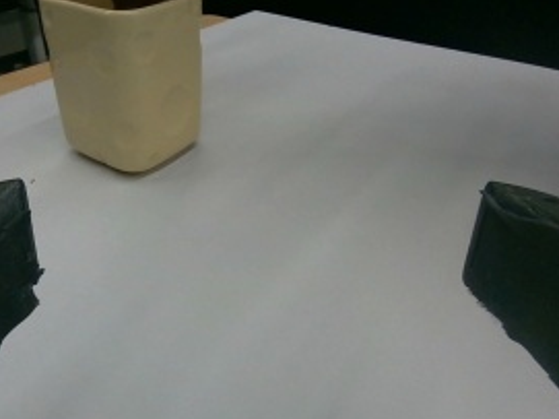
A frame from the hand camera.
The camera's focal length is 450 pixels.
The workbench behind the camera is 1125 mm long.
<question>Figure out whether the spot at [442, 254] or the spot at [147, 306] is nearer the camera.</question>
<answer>Going with the spot at [147, 306].</answer>
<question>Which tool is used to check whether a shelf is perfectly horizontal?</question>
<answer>A spirit level</answer>
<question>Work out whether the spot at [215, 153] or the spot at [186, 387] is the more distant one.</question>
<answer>The spot at [215, 153] lies farther out.</answer>
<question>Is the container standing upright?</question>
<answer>Yes, the container is standing upright.</answer>
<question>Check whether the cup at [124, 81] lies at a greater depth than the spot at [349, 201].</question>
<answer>No.</answer>
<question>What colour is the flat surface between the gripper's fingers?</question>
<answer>The surface is white, looking slightly grey in this light.</answer>
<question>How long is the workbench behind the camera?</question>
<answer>The workbench is 1125 mm long.</answer>
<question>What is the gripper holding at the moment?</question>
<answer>The gripper isn't holding anything.</answer>
